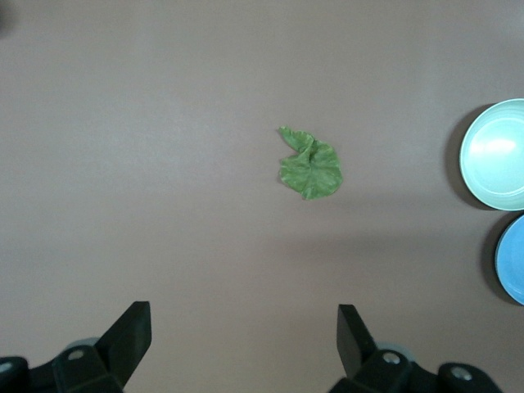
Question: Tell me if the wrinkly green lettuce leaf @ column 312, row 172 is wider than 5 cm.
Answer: yep

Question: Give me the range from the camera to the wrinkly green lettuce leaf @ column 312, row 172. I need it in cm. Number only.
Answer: 58.0

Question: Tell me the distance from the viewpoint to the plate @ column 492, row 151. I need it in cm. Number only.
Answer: 57.3

